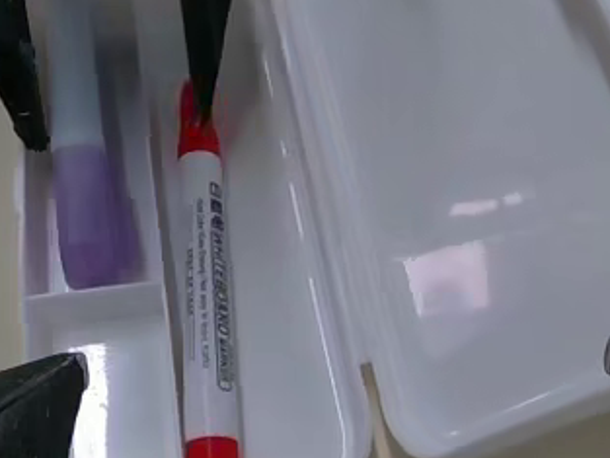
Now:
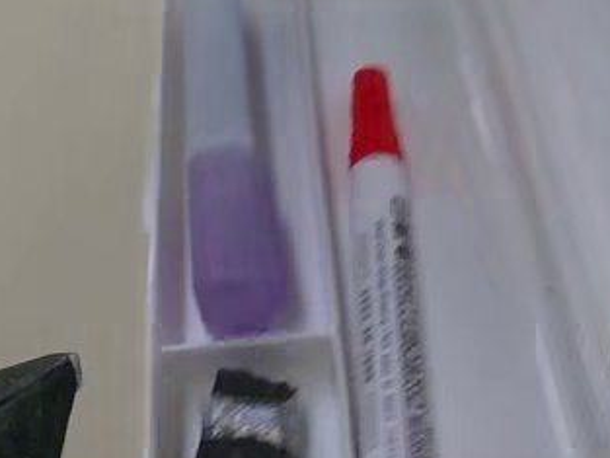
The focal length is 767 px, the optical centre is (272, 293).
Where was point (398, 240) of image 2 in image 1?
[213, 213]
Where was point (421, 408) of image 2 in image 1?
[227, 334]
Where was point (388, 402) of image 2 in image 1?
[204, 328]
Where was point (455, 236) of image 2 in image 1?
[256, 212]
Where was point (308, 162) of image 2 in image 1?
[146, 155]
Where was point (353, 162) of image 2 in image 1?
[180, 155]
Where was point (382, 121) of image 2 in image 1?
[205, 127]
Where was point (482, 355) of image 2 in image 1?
[273, 297]
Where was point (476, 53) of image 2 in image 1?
[276, 74]
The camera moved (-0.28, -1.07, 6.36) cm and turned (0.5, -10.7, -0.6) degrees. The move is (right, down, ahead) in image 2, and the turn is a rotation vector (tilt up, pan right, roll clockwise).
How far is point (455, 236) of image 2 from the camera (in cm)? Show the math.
Match in image 1: (256, 212)
Lens distortion: small
Corrected for the turn = (256, 212) rotated by (-0.5, 10.7, 0.6) degrees = (401, 218)
Parallax in x = 401 - 455 = -54 px
Pixels from centre = 401 - 272 = 129 px
Depth = (focal length * move right - pixels from centre * move ahead) / parallax = (767 * (-0.28) - 129 * 6.36) / (-54) = (-214.76 - 820.44) / (-54) = -1035.2 / (-54) = 19.2 cm
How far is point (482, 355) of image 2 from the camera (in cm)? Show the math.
Match in image 1: (273, 297)
Lens distortion: small
Corrected for the turn = (273, 297) rotated by (-0.5, 10.7, 0.6) degrees = (418, 305)
Parallax in x = 418 - 482 = -64 px
Pixels from centre = 418 - 272 = 146 px
Depth = (focal length * move right - pixels from centre * move ahead) / parallax = (767 * (-0.28) - 146 * 6.36) / (-64) = (-214.76 - 928.56) / (-64) = -1143.32 / (-64) = 17.9 cm
